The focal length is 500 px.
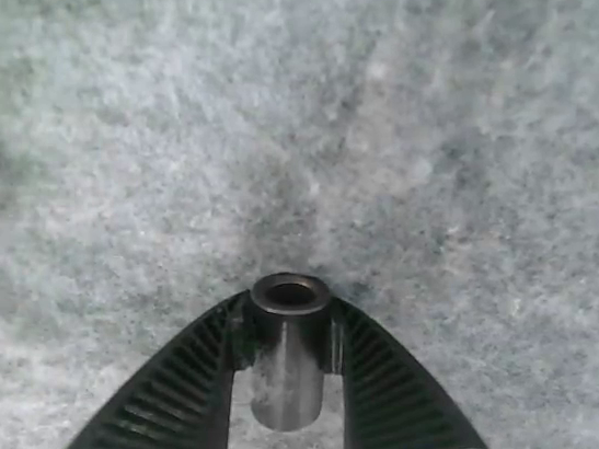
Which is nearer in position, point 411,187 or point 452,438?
point 452,438

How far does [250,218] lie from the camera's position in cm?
11.8

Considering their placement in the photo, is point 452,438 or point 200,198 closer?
point 452,438

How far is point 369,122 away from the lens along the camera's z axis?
0.106m

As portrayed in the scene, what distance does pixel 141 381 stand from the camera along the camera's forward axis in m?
0.094

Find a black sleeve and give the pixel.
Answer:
(286, 384)

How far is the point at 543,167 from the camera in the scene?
0.108 m

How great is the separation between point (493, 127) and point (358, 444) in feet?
0.226

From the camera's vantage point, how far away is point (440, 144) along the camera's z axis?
10.7 cm

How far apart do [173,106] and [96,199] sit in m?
0.030

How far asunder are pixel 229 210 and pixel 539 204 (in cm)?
7.1

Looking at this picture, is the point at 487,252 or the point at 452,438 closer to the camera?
the point at 452,438

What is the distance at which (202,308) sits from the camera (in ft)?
0.422

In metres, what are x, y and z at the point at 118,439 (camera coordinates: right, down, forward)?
(-0.029, 0.035, 0.081)

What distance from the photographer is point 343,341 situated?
110mm

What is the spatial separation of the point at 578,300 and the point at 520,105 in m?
0.052

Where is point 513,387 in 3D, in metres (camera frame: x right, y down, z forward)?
(0.057, 0.044, 0.133)

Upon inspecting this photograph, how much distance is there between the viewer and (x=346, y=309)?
0.119 m
